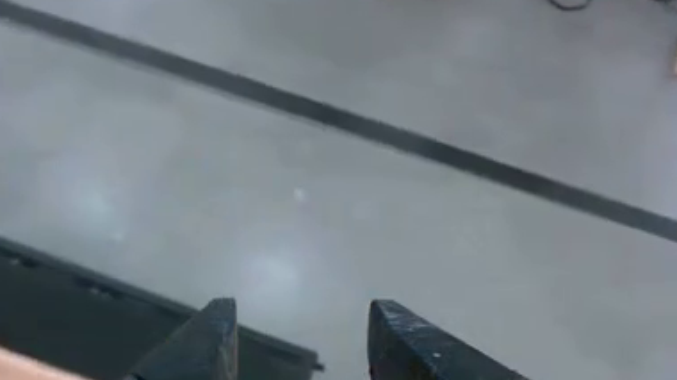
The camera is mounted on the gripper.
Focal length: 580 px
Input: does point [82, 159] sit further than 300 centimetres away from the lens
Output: no
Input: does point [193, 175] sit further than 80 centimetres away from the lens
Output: yes
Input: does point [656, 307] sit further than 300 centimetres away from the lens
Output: no
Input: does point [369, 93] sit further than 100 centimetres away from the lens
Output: yes
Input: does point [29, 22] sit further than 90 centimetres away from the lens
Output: yes
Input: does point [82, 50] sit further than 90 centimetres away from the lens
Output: yes
